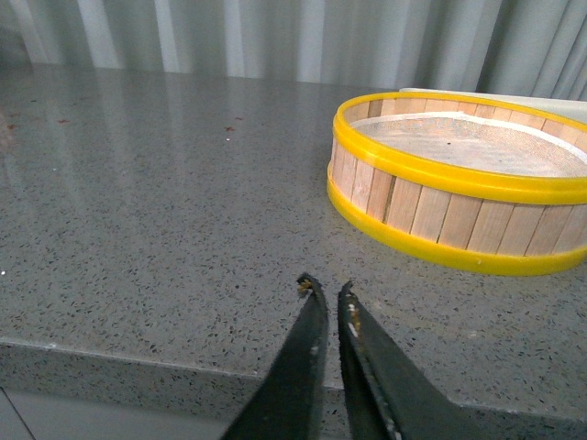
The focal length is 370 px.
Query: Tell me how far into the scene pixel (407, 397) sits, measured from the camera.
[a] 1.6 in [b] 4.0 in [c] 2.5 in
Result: c
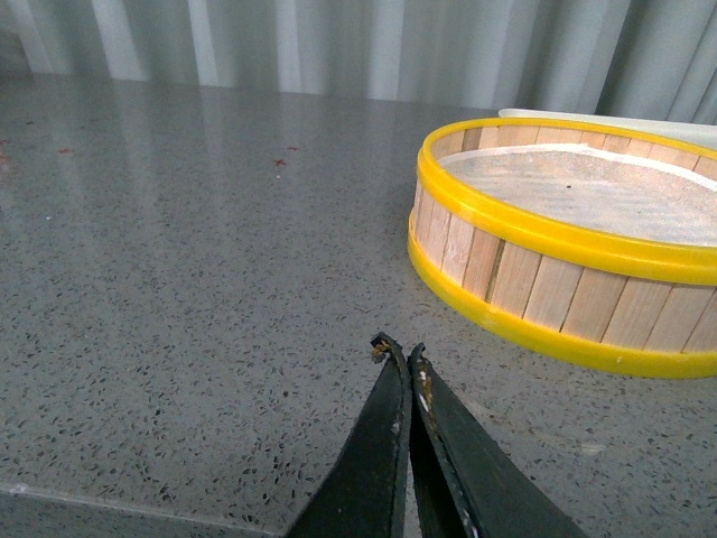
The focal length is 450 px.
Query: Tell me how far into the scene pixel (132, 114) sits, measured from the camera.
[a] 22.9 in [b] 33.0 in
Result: a
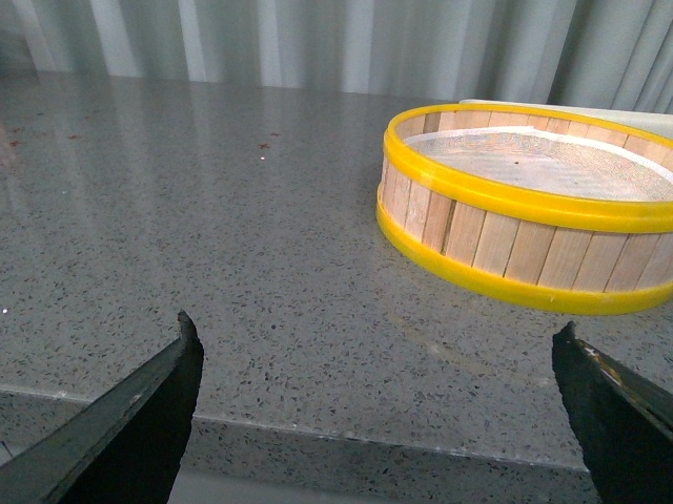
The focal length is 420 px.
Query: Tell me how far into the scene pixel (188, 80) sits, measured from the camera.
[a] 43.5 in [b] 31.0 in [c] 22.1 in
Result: b
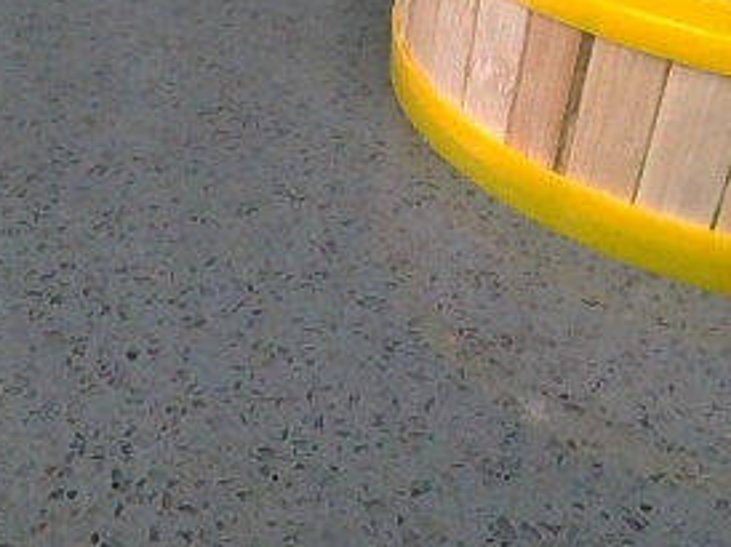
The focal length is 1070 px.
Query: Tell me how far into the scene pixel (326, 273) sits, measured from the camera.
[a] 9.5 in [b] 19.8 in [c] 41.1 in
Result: a
